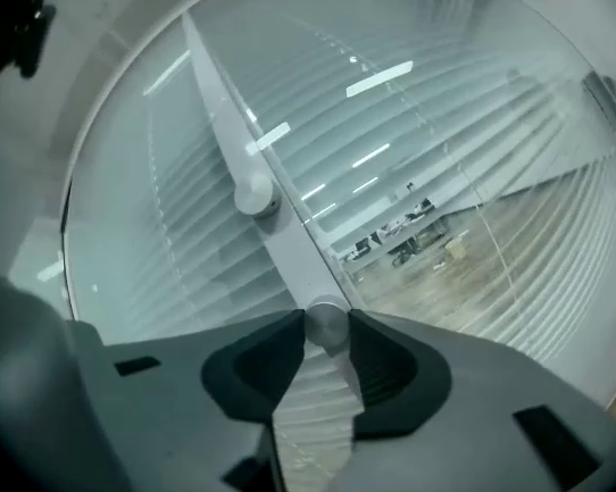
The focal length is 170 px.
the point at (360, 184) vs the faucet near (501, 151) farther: not in frame
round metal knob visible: 1
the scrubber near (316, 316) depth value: no scrubber in this image
